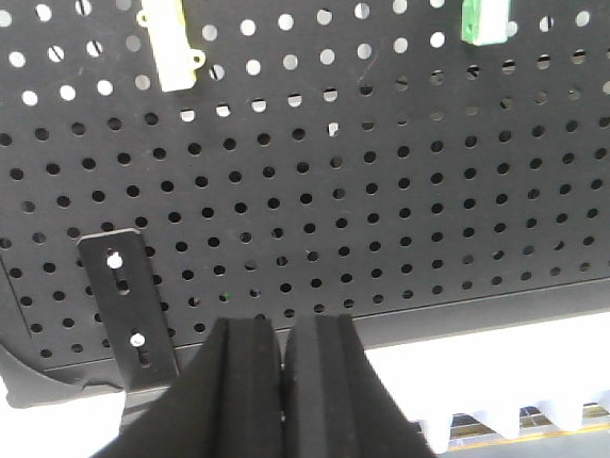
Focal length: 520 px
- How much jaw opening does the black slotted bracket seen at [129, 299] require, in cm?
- 3.0 cm.
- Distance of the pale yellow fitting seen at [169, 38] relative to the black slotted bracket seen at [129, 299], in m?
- 0.127 m.
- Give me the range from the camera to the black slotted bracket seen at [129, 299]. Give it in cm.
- 25.9 cm.
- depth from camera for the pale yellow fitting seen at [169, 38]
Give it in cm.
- 20.1 cm.
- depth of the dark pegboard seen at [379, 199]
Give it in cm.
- 25.1 cm.
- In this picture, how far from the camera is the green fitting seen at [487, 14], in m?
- 0.205 m.
